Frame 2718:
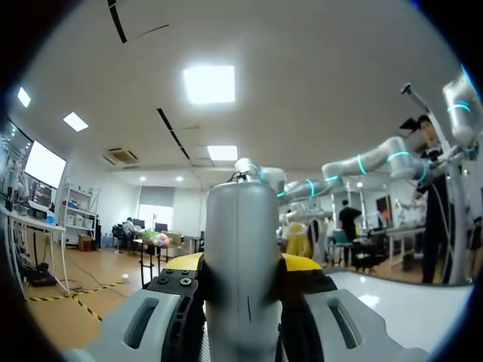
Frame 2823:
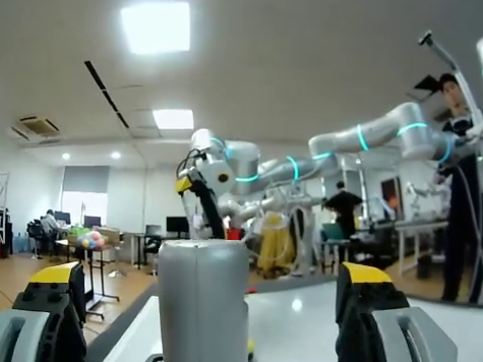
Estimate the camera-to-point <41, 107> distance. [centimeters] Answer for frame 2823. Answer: Roughly 206 cm.
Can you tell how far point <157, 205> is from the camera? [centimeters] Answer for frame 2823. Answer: Roughly 450 cm.
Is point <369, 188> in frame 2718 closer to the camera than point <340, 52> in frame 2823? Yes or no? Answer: No.
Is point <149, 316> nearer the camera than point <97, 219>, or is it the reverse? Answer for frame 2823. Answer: Point <149, 316>.
